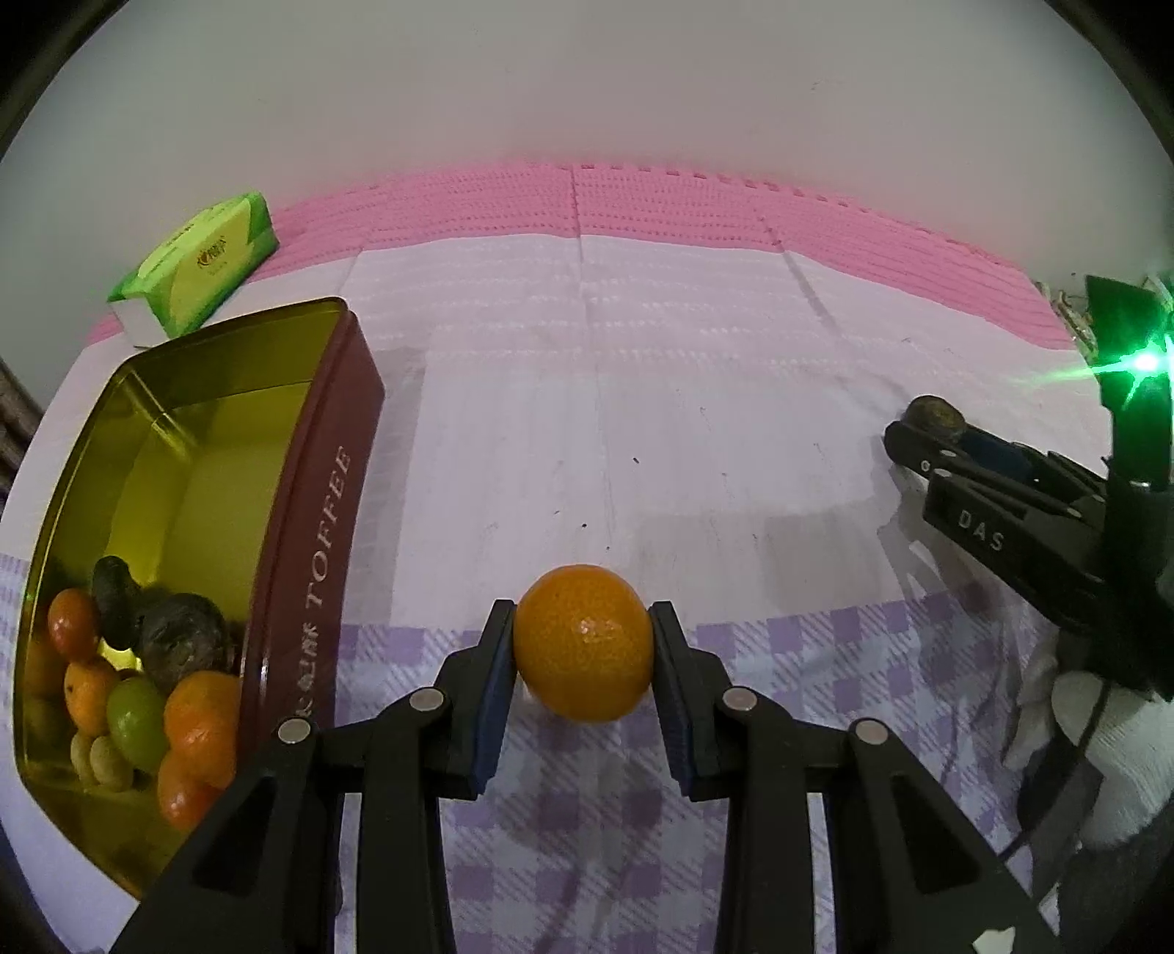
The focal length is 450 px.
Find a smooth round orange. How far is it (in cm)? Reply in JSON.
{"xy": [580, 624], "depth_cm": 9.7}
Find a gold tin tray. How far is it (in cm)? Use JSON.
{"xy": [218, 448], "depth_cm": 17.2}
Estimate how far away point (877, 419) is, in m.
0.19
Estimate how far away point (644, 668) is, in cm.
9.9
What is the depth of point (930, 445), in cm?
15.2
